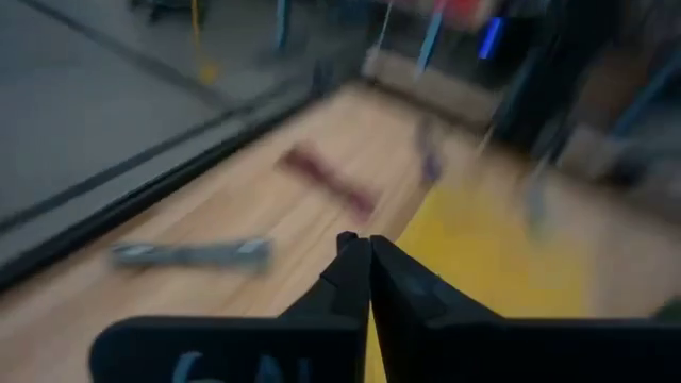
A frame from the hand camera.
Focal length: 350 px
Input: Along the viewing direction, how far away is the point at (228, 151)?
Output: About 50.2 centimetres.
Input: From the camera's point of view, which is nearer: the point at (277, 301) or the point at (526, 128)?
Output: The point at (277, 301).
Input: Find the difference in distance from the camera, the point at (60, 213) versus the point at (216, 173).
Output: About 87.1 centimetres.
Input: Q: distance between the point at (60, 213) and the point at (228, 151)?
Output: About 127.9 centimetres.
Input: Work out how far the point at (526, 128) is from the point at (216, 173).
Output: About 53.7 centimetres.
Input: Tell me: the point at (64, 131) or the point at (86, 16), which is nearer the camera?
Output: The point at (64, 131).
